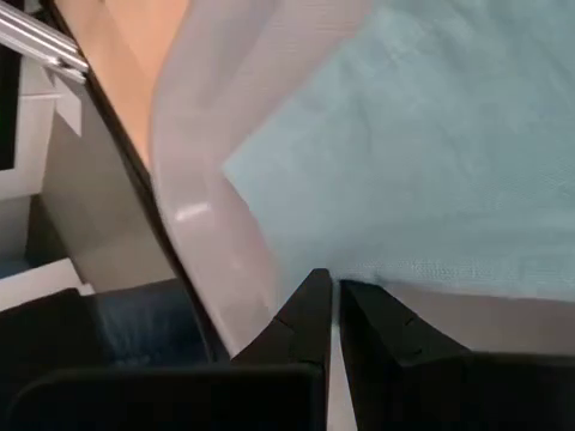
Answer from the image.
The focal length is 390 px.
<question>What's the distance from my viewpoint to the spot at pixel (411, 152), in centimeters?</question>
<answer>Approximately 12.5 centimeters</answer>
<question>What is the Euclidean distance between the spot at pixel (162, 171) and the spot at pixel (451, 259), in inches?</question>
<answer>Approximately 6.7 inches</answer>
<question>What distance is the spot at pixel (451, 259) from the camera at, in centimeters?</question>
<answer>Approximately 11.7 centimeters</answer>
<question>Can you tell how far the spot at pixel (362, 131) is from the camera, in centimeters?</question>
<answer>Approximately 13.5 centimeters</answer>
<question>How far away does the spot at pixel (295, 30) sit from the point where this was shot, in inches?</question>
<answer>Approximately 5.7 inches</answer>
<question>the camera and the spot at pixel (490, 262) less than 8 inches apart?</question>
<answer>Yes</answer>
